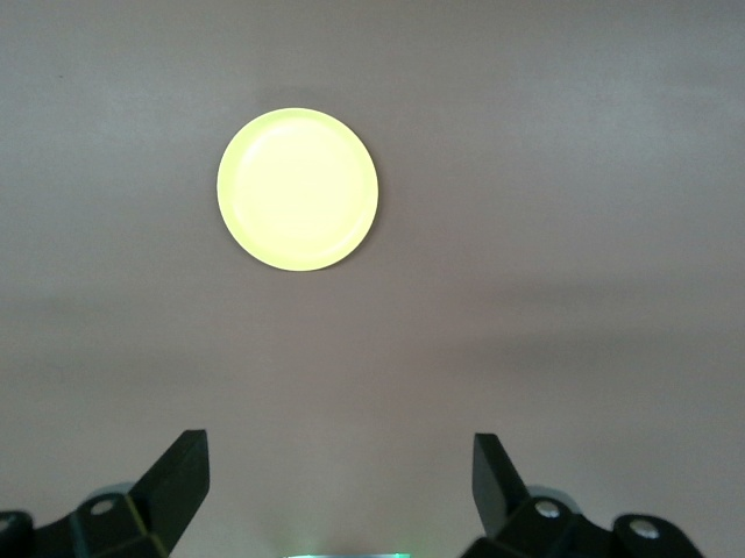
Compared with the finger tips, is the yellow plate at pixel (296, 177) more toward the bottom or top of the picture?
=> Top.
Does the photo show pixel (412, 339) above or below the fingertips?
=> Above.
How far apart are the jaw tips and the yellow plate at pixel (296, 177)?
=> Approximately 16.4 inches.
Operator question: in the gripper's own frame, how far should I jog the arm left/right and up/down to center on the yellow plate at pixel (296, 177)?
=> Left by 3.1 inches / up by 5.4 inches.
